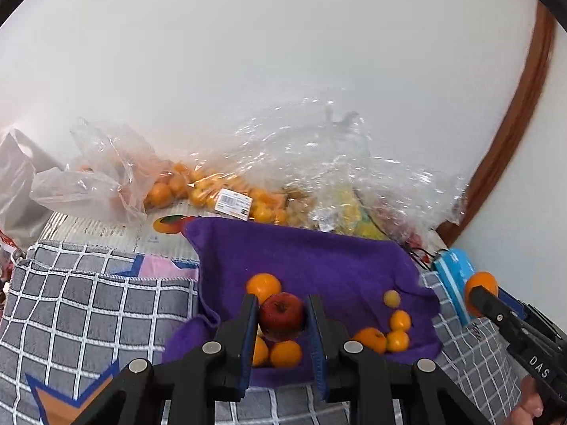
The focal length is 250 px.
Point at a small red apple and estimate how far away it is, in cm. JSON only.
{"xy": [281, 313], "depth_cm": 10.9}
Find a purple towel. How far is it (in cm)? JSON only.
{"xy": [348, 270], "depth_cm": 37.9}
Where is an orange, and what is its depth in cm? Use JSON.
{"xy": [286, 354], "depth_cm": 22.7}
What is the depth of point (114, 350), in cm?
19.1
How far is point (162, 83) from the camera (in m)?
0.299
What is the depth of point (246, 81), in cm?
32.9
